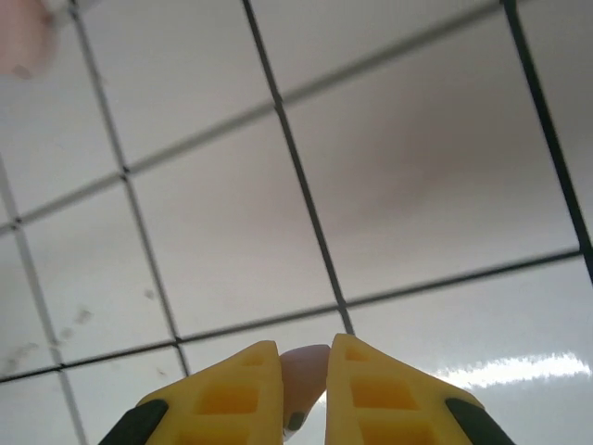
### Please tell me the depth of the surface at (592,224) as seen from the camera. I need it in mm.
136

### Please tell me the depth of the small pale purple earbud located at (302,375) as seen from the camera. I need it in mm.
93

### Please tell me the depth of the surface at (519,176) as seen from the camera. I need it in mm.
143

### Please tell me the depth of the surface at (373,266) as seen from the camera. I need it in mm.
165

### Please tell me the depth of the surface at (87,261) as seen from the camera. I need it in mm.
223

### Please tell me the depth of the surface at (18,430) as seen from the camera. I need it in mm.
262

